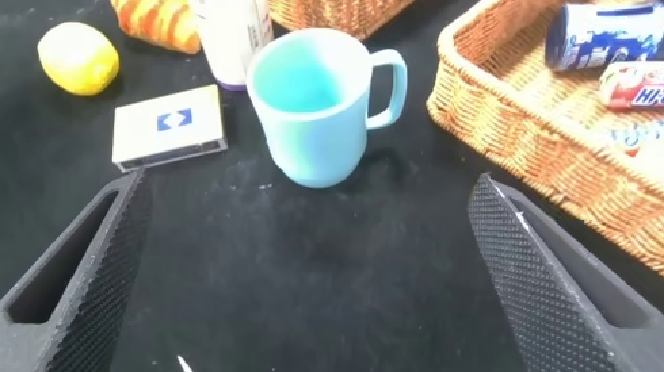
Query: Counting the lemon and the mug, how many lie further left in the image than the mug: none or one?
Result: one
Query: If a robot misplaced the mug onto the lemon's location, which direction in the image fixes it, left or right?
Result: right
